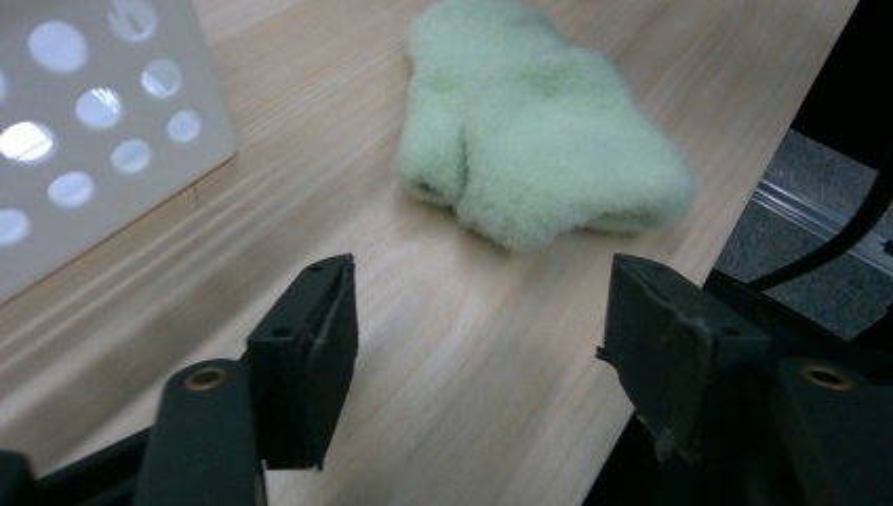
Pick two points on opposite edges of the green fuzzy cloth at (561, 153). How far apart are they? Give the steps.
True size ≈ 10.5 cm
Edge pixels: (413, 66), (677, 222)
Size in pixels = √((677 - 413)² + (222 - 66)²) = 307 px
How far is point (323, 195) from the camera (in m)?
0.142
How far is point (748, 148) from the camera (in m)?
0.174
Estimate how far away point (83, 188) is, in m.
0.109
